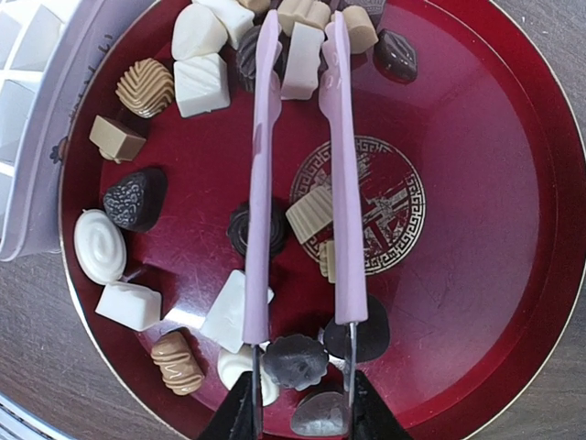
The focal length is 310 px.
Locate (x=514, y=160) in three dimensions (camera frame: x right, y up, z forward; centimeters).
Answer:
(13.2, 3.5, 15.6)

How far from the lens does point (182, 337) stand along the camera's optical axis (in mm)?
146

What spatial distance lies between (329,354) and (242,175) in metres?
0.095

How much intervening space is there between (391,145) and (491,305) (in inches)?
4.41

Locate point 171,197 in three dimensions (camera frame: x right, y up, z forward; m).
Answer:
(-0.064, 0.010, 0.149)

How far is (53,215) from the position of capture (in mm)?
126

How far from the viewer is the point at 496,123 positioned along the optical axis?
0.155 meters

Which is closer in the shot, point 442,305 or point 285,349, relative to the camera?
point 285,349

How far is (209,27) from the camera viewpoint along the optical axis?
129mm

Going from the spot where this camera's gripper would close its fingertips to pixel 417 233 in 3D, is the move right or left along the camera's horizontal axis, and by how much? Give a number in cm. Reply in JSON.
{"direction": "right", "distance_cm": 6.0}

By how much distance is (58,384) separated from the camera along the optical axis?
150mm

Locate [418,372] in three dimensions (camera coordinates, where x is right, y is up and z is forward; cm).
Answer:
(7.0, -8.9, 15.4)

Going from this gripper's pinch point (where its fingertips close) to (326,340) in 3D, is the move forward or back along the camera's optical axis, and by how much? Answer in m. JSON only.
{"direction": "forward", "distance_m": 0.041}

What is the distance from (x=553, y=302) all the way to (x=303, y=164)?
177mm

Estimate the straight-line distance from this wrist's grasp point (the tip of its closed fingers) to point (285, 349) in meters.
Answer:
0.041

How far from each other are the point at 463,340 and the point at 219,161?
0.555 feet

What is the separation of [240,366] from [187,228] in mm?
73

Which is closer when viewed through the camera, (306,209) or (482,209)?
(306,209)

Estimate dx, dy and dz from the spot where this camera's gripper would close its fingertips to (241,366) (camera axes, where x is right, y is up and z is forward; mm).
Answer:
(-29, -17, 45)

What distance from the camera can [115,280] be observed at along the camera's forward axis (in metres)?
0.135

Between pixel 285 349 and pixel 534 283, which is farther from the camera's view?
pixel 534 283

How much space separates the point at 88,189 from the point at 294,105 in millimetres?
117

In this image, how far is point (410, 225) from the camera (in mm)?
152

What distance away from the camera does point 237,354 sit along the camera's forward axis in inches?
5.48

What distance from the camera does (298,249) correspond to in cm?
15.1
